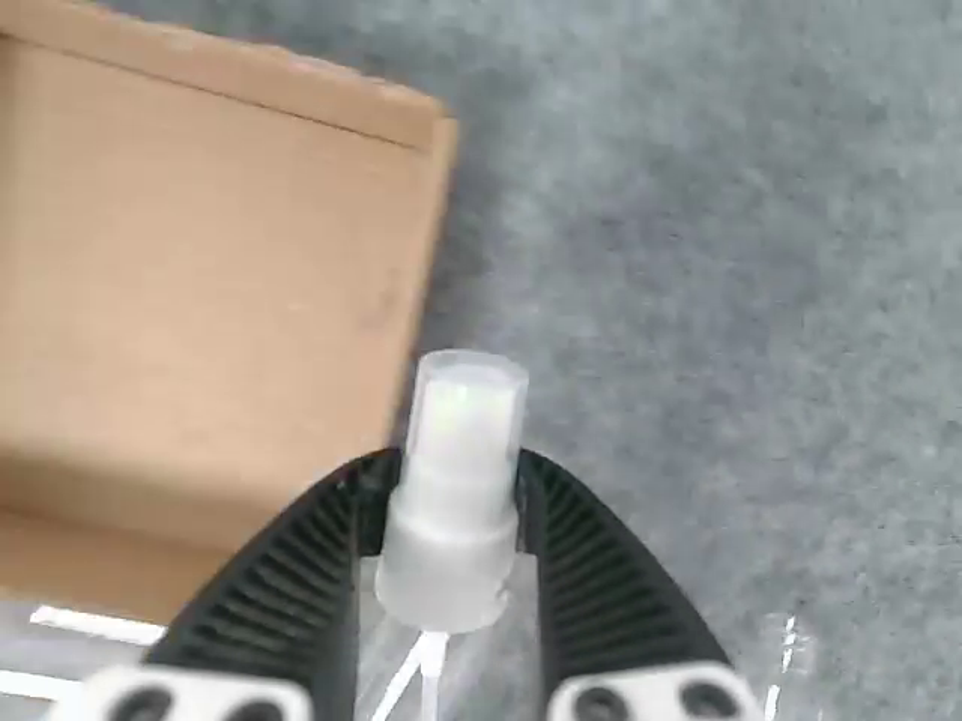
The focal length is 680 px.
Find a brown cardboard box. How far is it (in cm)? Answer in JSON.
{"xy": [221, 206], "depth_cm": 22.9}
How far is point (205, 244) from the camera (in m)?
0.230
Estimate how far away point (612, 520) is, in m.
0.111
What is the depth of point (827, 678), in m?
0.250
